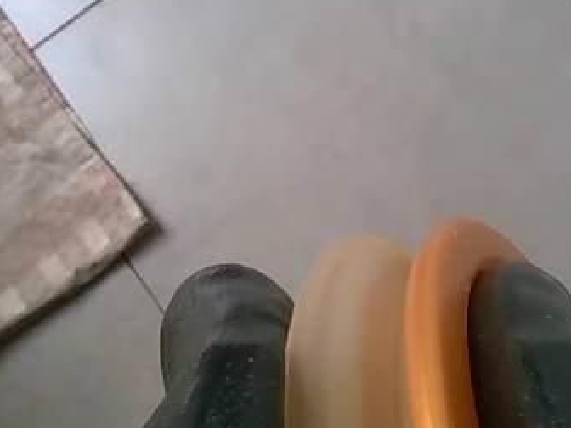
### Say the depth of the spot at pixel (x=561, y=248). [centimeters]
64.6 centimeters

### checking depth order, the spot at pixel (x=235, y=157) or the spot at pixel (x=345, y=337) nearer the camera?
the spot at pixel (x=345, y=337)

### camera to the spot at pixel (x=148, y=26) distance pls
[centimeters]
67.8 centimeters

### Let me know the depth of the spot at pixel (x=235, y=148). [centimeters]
66.6 centimeters

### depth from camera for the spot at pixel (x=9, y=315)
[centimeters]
65.8 centimeters

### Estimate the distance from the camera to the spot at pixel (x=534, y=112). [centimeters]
65.4 centimeters

